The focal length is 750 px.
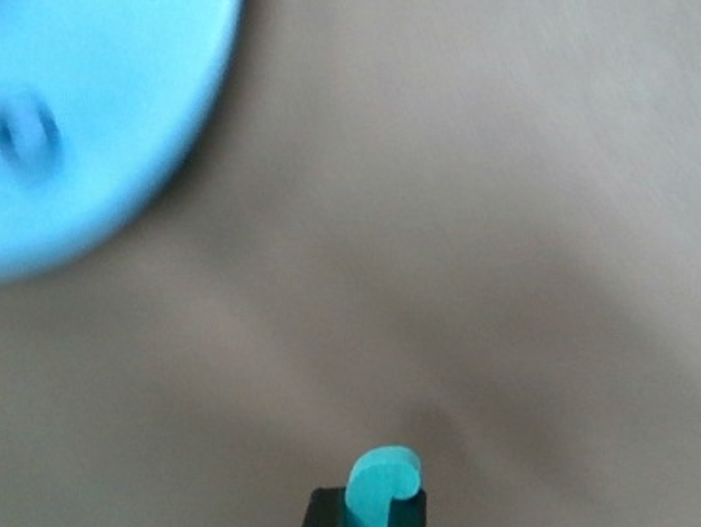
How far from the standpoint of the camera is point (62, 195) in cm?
23.8

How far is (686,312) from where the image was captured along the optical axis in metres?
0.211

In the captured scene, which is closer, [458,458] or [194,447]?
[458,458]

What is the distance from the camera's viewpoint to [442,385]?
0.232 meters

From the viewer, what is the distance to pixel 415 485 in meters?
0.153

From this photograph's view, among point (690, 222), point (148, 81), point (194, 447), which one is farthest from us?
point (194, 447)

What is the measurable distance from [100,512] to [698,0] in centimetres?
25.3

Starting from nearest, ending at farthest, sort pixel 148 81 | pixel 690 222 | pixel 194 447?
1. pixel 690 222
2. pixel 148 81
3. pixel 194 447

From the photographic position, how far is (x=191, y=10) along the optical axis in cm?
22.0

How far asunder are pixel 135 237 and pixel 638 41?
16.7 centimetres

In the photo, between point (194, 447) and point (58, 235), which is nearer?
point (58, 235)

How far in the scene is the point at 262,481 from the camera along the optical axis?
0.251 metres

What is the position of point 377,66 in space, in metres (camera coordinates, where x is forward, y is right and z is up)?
(0.223, 0.008, 0.059)

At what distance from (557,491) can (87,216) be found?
16.7cm

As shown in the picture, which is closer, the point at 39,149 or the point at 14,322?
the point at 39,149

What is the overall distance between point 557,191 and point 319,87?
0.078 meters

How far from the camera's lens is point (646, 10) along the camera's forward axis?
20.2 centimetres

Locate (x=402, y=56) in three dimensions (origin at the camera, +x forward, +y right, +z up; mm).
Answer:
(220, 16, 62)

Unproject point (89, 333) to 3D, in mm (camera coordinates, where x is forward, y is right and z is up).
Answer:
(258, -87, -24)

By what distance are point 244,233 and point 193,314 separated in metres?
0.033

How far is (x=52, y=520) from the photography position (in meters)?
0.273

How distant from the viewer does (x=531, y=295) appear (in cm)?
22.1

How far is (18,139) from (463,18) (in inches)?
5.72
